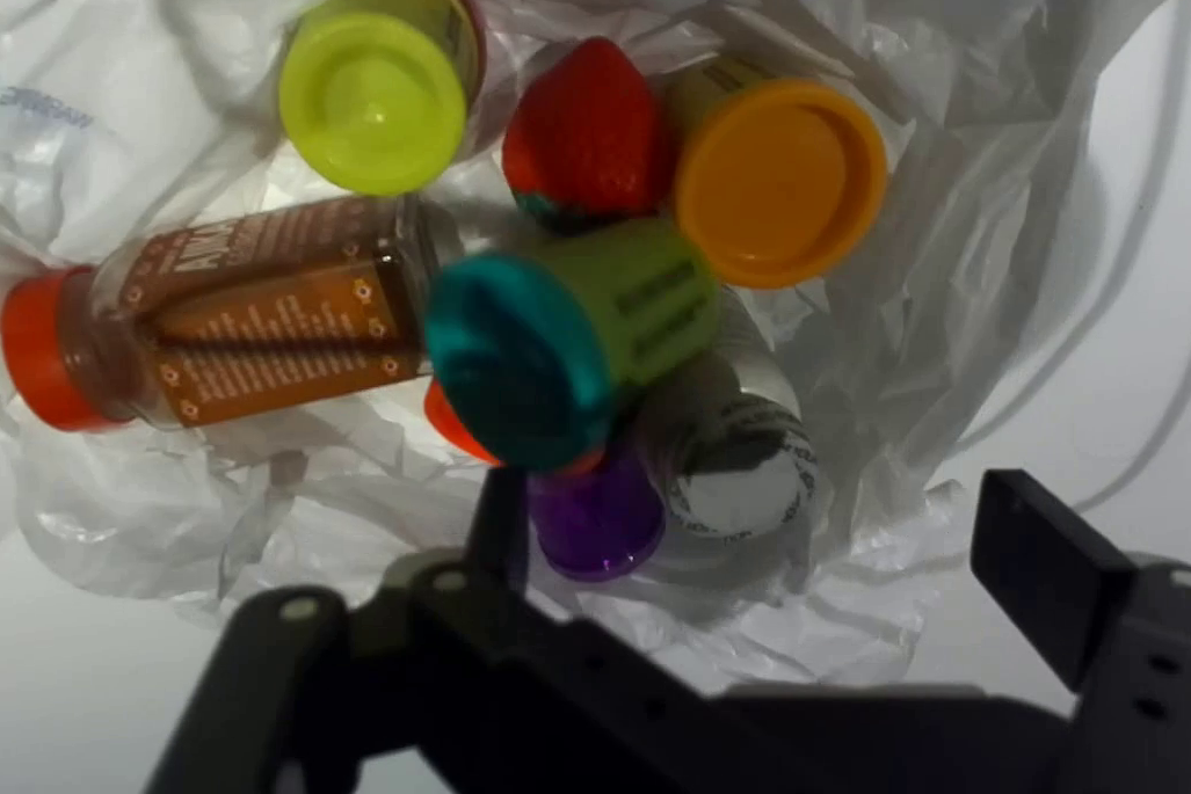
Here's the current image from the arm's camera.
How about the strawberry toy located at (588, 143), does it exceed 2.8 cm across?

yes

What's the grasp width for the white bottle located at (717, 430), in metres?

About 0.043 m, judging by the image.

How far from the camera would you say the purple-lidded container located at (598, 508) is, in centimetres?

Close to 22.4 cm.

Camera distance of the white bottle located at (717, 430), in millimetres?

199 mm or so.

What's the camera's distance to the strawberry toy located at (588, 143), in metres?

Looks like 0.197 m.

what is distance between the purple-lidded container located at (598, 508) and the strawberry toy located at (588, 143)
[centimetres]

Approximately 9.3 cm.

